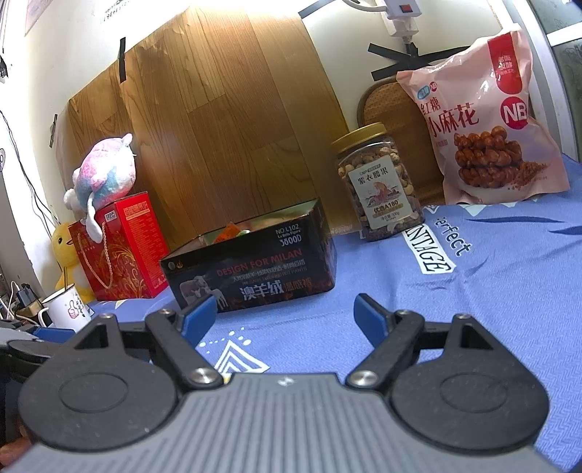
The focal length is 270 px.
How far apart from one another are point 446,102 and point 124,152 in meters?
0.579

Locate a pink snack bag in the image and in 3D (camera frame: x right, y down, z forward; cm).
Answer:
[487,120], at (26.5, -14.6, 25.4)

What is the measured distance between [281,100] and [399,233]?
0.961 feet

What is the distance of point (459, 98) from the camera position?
28.1cm

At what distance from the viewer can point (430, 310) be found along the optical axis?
175mm

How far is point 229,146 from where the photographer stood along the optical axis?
47.9cm

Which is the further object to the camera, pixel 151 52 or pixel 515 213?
pixel 151 52

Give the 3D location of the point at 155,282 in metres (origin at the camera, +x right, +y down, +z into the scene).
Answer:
(-0.254, 0.097, 0.491)

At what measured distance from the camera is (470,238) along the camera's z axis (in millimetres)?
238

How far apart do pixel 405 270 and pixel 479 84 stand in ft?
0.903

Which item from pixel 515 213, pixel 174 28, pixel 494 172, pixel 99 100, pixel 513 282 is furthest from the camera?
pixel 99 100

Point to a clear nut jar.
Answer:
(378, 182)

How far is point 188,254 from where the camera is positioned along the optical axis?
0.307 m

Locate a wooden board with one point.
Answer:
[225, 120]

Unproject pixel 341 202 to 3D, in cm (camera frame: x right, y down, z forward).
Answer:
(10.3, -5.4, 47.4)

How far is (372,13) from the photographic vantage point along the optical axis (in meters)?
0.353

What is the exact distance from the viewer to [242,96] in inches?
17.32

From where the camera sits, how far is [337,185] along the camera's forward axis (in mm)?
468

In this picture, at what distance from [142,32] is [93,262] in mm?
538

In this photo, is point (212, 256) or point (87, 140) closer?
point (212, 256)
